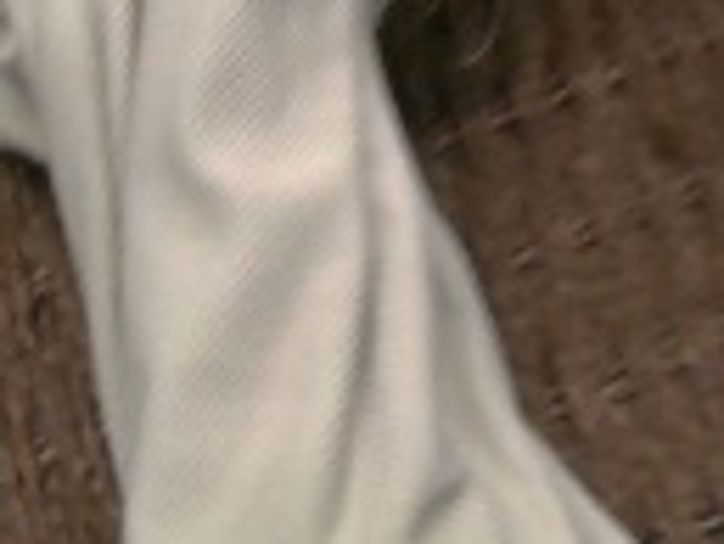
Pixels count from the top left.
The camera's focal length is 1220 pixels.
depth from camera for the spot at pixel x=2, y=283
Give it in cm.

It's about 21.5 cm away.

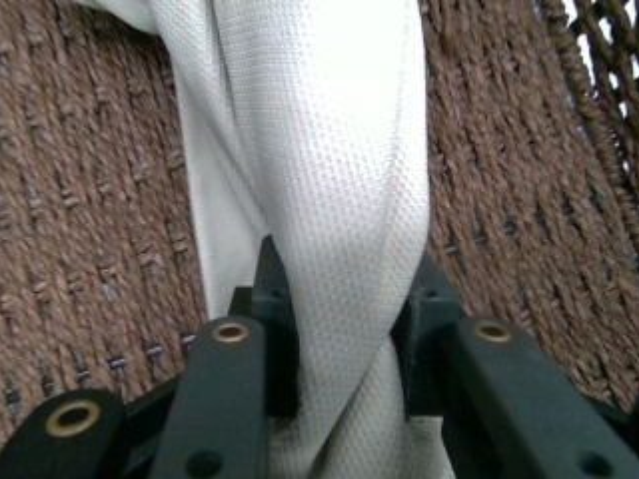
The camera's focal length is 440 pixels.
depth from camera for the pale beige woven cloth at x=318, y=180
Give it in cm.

It's about 7.6 cm away.

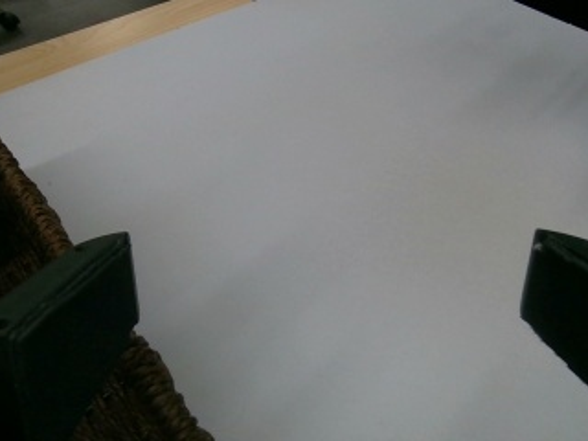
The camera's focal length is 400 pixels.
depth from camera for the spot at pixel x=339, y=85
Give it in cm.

It's about 38.8 cm away.

